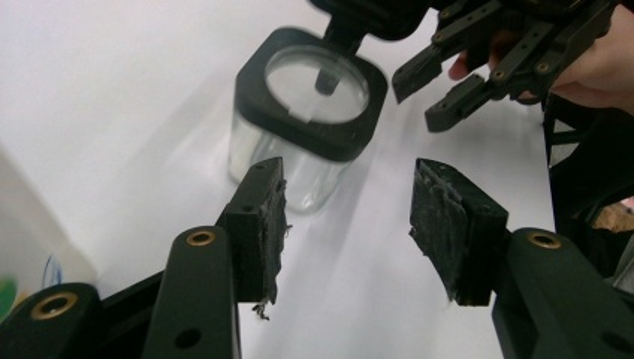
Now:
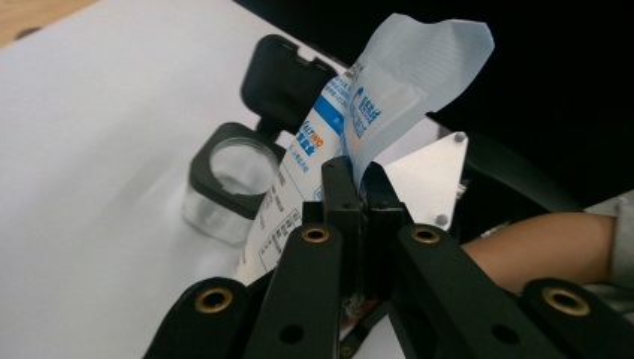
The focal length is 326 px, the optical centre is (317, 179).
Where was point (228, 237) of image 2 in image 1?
[295, 198]
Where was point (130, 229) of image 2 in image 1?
[160, 194]
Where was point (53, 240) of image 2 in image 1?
[55, 211]
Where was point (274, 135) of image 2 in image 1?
[354, 43]
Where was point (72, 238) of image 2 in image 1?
[82, 208]
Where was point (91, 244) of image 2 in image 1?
[108, 216]
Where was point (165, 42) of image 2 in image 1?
out of view
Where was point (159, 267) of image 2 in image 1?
hidden
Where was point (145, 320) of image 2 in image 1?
hidden
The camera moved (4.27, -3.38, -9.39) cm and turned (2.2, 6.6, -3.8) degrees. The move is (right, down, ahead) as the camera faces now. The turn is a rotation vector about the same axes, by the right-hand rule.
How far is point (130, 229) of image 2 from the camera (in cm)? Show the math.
Match in image 1: (160, 194)
Lens distortion: small
With the camera's turn undone = (160, 194) rotated by (-2.2, -6.6, 3.8) degrees = (109, 196)
Parallax in y = 196 - 229 = -33 px
Pixels from centre = 196 - 179 = 17 px
Depth = (focal length · move down - pixels from centre · move ahead) / parallax = (326 · (-3.38) - 17 · (-9.39)) / (-33) = (-1101.88 - (-159.63)) / (-33) = -942.25 / (-33) = 28.6 cm
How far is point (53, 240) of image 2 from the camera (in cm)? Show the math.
Match in image 1: (55, 211)
Lens distortion: small
With the camera's turn undone = (55, 211) rotated by (-2.2, -6.6, 3.8) degrees = (-17, 207)
Parallax in x = -17 - 53 = -70 px
Pixels from centre = -17 - 317 = -334 px
Depth = (focal length · move right - pixels from centre · move ahead) / parallax = (326 · 4.27 - (-334) · (-9.39)) / (-70) = (1392.02 - 3136.26) / (-70) = -1744.24 / (-70) = 24.9 cm
